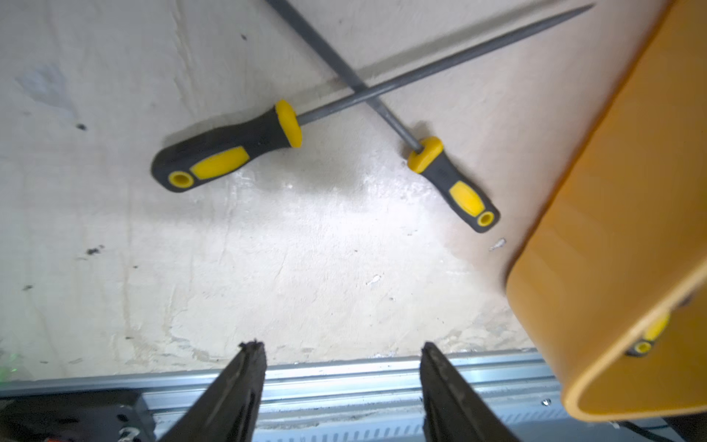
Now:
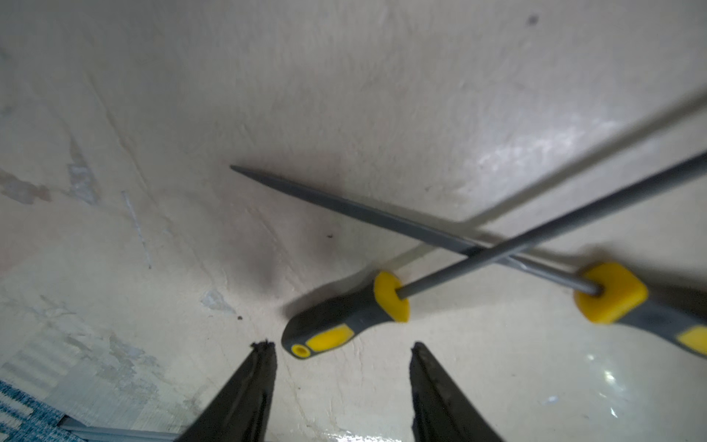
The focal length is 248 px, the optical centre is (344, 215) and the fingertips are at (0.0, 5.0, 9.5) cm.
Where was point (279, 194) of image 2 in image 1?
out of view
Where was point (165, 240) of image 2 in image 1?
out of view
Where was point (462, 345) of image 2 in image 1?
[327, 210]
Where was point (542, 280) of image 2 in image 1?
[391, 130]
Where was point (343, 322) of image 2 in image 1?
[240, 144]
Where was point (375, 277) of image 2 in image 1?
[275, 104]
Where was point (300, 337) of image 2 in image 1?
[184, 161]
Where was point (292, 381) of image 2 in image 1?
[128, 253]
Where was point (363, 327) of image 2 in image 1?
[259, 152]
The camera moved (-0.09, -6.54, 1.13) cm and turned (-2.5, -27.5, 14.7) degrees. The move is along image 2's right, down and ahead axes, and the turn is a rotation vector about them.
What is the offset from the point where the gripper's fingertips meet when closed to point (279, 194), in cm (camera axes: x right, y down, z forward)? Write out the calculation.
Same point in image 1: out of view, so can't triangulate
Estimated depth ≈ 8.0 cm
Right of the camera = (x - centre x) × depth / focal length = (279 - 344) × 8.0 / 248 = -2.1 cm
Down from the camera = (y - centre y) × depth / focal length = (194 - 215) × 8.0 / 248 = -0.7 cm
From the fingertips = (right, down, depth) - fingertips = (-2.1, -0.7, 8.0) - (0.0, 5.0, 9.5) = (-2.1, -5.7, -1.5) cm
Between the fingers? no
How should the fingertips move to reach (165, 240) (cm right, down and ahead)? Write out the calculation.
Same point in image 1: out of view, so can't triangulate
Estimated depth ≈ 10.1 cm
Right of the camera = (x - centre x) × depth / focal length = (165 - 344) × 10.1 / 248 = -7.3 cm
Down from the camera = (y - centre y) × depth / focal length = (240 - 215) × 10.1 / 248 = 1.0 cm
From the fingertips = (right, down, depth) - fingertips = (-7.3, 1.0, 10.1) - (0.0, 5.0, 9.5) = (-7.3, -4.0, 0.6) cm
Between the fingers? no
